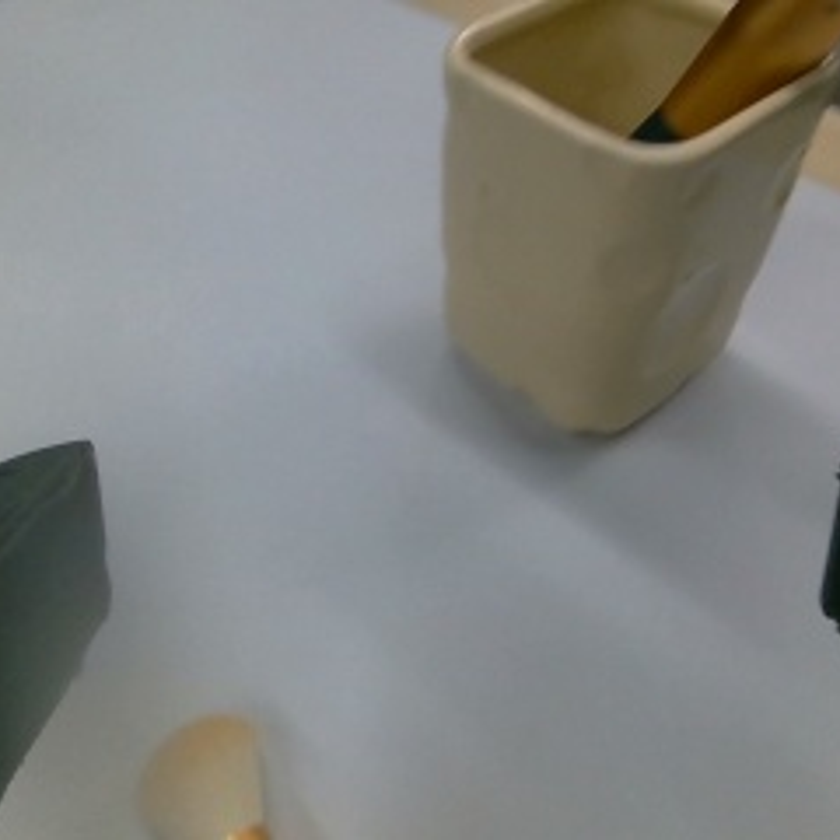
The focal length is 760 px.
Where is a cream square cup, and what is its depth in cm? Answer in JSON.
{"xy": [610, 229], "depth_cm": 18.2}
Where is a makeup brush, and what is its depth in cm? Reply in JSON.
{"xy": [201, 778], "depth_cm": 17.1}
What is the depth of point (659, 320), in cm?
20.9
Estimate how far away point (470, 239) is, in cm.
22.7
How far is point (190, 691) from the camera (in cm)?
20.8
